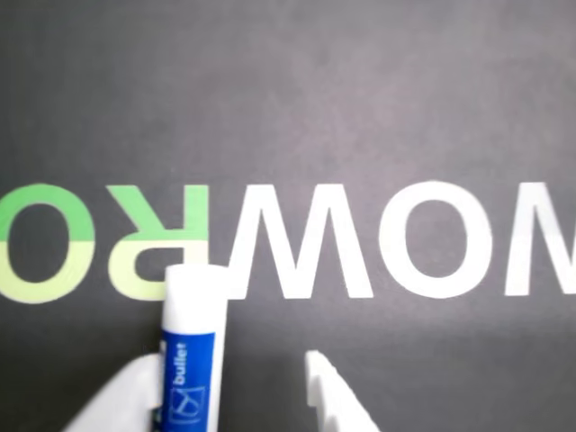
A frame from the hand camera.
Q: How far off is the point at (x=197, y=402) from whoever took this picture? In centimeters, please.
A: 8.5 centimeters
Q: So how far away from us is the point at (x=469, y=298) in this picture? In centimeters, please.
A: 10.7 centimeters
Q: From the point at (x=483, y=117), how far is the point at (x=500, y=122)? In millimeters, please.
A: 6 millimeters
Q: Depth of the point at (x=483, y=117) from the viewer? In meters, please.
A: 0.113 meters
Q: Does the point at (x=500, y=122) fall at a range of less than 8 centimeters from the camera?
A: no
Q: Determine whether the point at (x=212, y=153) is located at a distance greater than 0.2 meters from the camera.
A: no
